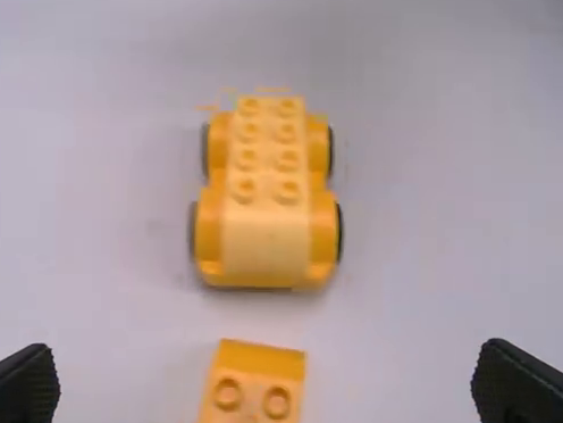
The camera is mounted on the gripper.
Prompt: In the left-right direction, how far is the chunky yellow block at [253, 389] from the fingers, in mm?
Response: 4 mm left, approximately.

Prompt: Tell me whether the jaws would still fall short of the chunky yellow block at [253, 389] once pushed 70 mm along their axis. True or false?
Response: false

